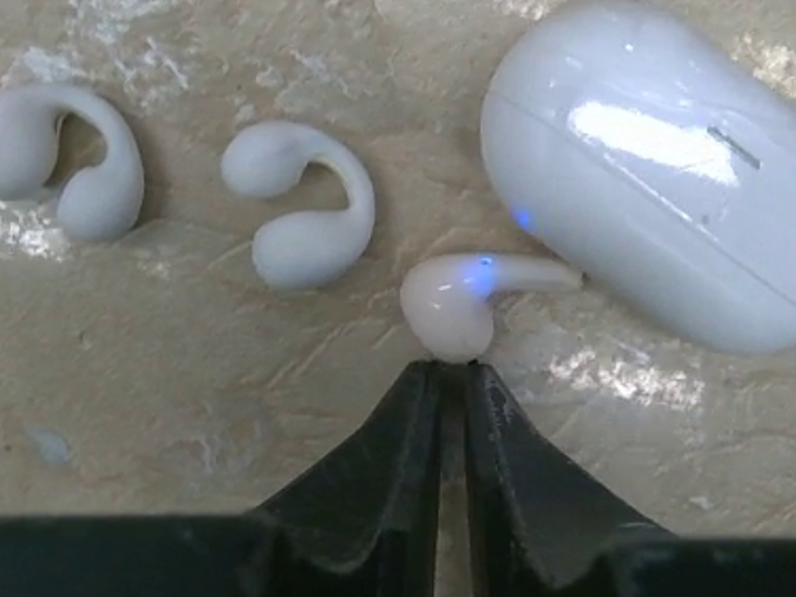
Input: Am I to the right of the bigger closed white case at pixel (680, 174), meaning I should slide left? (Y/N)
Output: N
Input: Please estimate how far the bigger closed white case at pixel (680, 174) lies ahead of the gripper tips along its pointing axis. Tell me briefly.
Output: Approximately 0.008 meters.
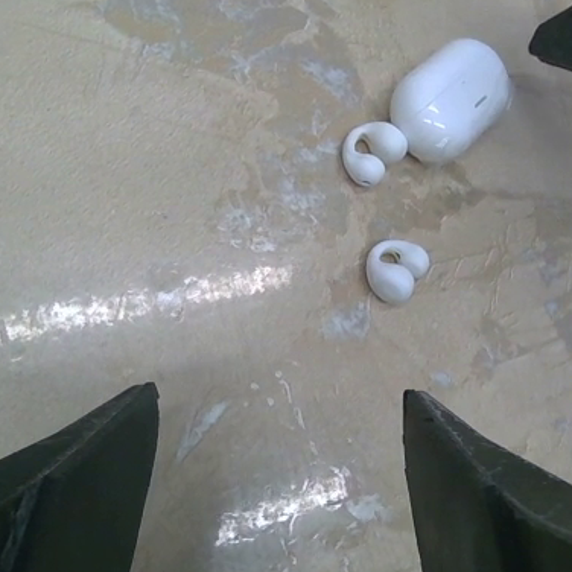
Input: Am I to the right of the charging case at pixel (449, 99), meaning I should slide left? (Y/N)
Output: N
Input: Please estimate how far the charging case at pixel (449, 99) lies ahead of the gripper tips along its pointing axis. Tell me briefly.
Output: Approximately 0.141 meters.
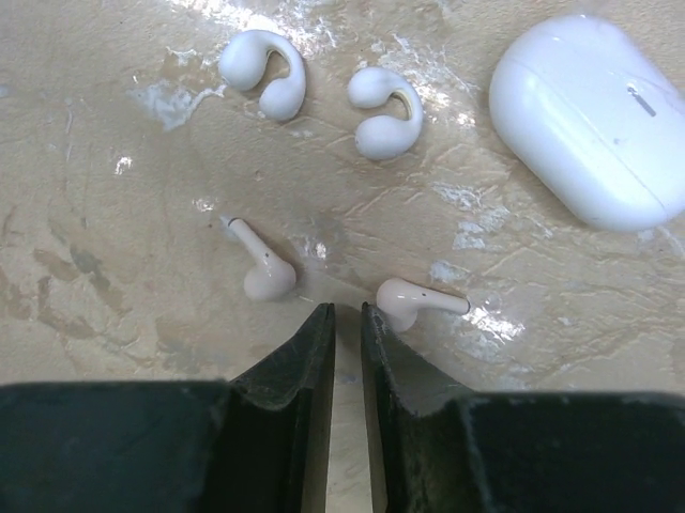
Input: Am I to the right of the closed white case at pixel (594, 120), meaning I should slide left? (Y/N)
Output: N
Input: Please estimate how far the closed white case at pixel (594, 120) lies ahead of the gripper tips along its pointing axis. Tell me briefly.
Output: Approximately 0.017 meters.
